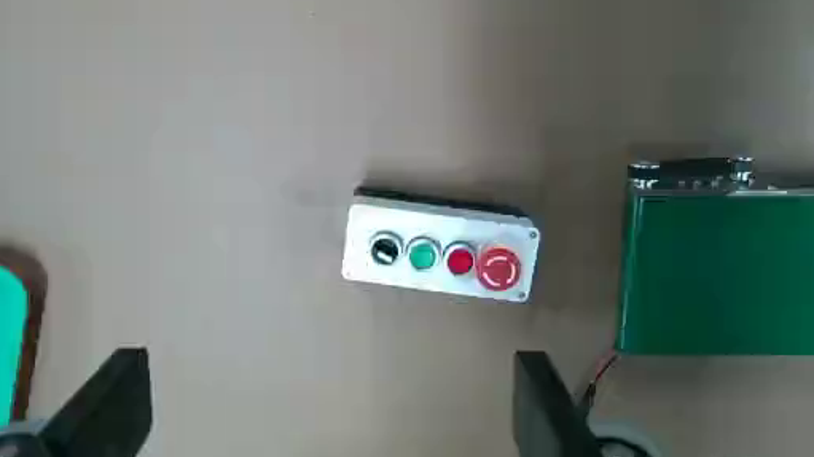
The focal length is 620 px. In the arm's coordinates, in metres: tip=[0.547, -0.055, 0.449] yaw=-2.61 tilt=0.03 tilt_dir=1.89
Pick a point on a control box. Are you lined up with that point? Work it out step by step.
Control box: at (414, 242)
Going straight down, the gripper lands at: (371, 138)
Error right in the picture ≈ 0.040 m
Error up in the picture ≈ -0.082 m
Picture right, in the arm's axes = (cos(yaw), sin(yaw)) = (cos(-2.61), sin(-2.61)) = (-0.862, -0.507)
Picture up, in the arm's axes = (-sin(yaw), cos(yaw)) = (0.507, -0.862)
Move = error right · picture right + error up · picture up = 0.040 · (-0.862, -0.507) + (-0.082) · (0.507, -0.862) = (-0.076, 0.050) m
Goal = tip + move = (0.547, -0.055) + (-0.076, 0.050) = (0.471, -0.005) m
Length of the move = √((-0.076)² + 0.050²) = 0.091 m
Lined up (within 0.02 m)? 0.091 ≥ 0.02, so no
